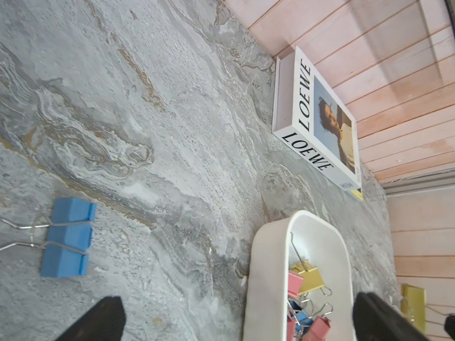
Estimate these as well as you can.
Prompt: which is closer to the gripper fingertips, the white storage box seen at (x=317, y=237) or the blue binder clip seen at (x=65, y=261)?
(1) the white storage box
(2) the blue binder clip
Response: (2) the blue binder clip

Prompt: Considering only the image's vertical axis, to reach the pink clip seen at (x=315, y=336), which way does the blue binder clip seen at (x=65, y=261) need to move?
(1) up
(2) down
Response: (2) down

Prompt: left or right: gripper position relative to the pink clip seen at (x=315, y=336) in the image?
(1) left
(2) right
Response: (1) left

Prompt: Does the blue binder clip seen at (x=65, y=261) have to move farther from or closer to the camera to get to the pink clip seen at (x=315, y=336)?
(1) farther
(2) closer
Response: (1) farther

